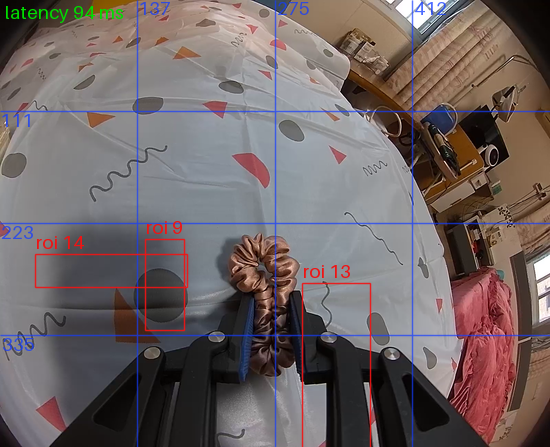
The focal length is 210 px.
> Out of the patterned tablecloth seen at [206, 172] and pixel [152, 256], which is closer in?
pixel [152, 256]
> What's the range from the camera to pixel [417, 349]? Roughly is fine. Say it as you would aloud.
one hundred seventy millimetres
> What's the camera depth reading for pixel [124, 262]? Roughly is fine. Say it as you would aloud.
one hundred millimetres
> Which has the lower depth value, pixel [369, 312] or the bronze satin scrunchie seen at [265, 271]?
the bronze satin scrunchie seen at [265, 271]
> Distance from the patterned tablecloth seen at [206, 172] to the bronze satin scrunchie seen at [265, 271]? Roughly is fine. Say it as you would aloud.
eighty-five millimetres
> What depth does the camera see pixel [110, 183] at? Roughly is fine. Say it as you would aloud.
one hundred ten millimetres
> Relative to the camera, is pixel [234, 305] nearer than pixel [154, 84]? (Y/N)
Y
